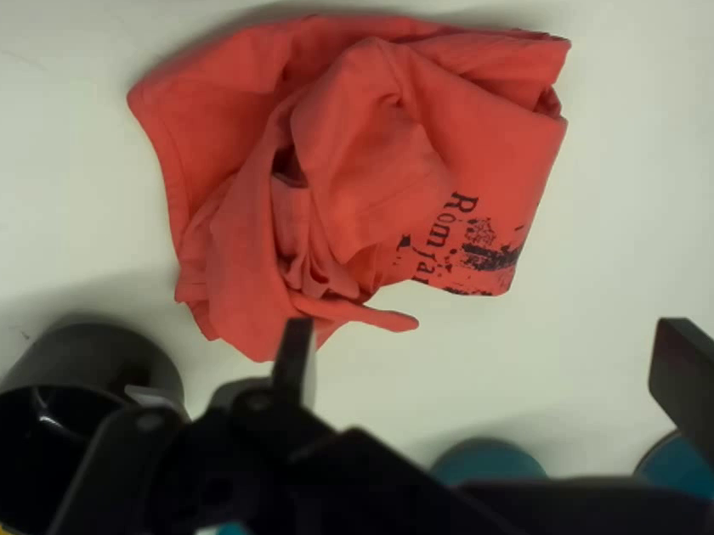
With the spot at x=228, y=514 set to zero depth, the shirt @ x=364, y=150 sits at 21 centimeters.
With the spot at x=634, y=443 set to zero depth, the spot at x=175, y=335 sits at -9 centimeters.
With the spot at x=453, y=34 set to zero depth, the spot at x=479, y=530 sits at -28 centimeters.
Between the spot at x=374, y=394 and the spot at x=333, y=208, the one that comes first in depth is the spot at x=333, y=208.
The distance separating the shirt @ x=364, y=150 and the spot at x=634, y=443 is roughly 36 centimeters.
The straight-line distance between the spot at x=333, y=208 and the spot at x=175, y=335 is 16 centimeters.
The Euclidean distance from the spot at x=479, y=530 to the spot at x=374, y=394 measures 39 centimeters.
